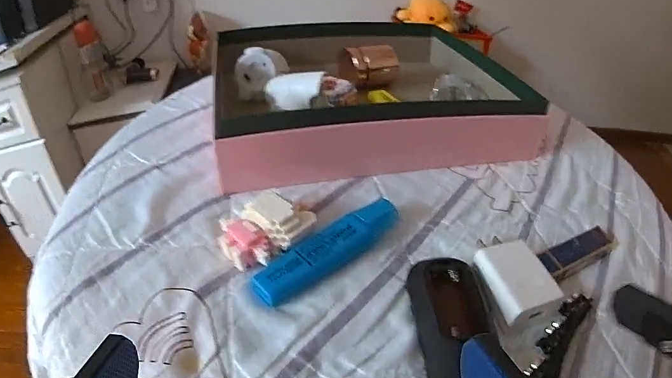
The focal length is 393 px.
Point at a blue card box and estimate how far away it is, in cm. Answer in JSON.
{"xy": [576, 252], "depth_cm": 21.0}
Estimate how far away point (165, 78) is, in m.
1.157
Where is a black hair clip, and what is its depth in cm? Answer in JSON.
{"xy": [556, 332], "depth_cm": 17.5}
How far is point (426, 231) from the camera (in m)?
0.246
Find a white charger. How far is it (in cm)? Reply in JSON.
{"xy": [518, 284], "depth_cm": 18.8}
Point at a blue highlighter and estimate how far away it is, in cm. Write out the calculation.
Position in the image: (326, 250)
Edges: (314, 233), (337, 270)
Span in the image = sqrt((337 - 314)^2 + (270 - 233)^2) = 44 px
True span ≈ 2.5 cm
Distance = focal length * true span / span in the image = 393 * 2.5 / 44 = 22.3 cm
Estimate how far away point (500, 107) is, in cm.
27.0
